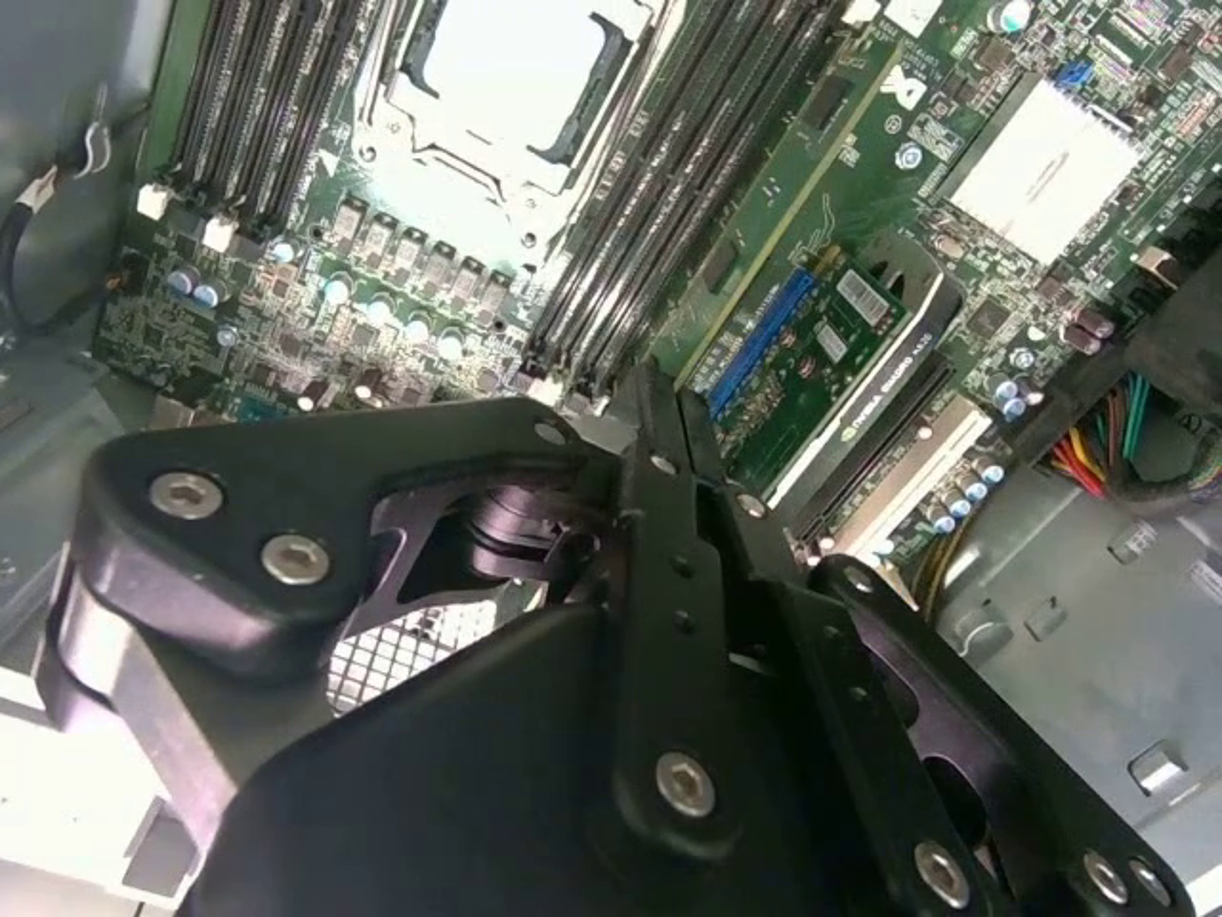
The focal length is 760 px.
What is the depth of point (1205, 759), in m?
0.20
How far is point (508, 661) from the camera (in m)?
0.08
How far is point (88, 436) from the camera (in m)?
0.22
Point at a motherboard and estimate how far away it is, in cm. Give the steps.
Pixel: (863, 214)
Edge pixels: (123, 278), (1146, 278)
Apparent size = 1146 - 123 = 1023 px
True size ≈ 35.1 cm
Distance = focal length · true size / apparent size = 760 · 35.1 / 1023 = 26.1 cm
